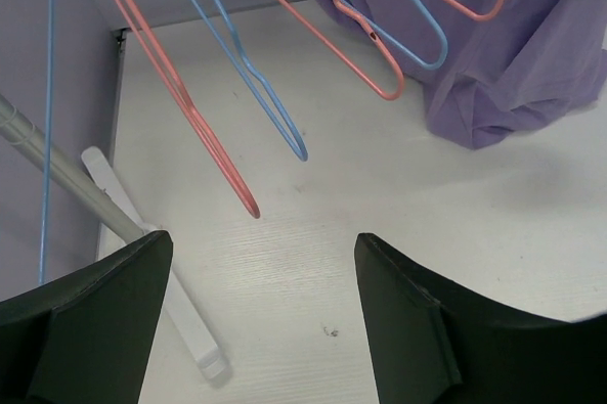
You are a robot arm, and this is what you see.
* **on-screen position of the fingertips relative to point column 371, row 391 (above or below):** above
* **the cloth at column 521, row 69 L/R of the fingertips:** right
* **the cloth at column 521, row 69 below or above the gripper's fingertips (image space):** above
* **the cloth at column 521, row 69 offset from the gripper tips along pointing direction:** 293 millimeters
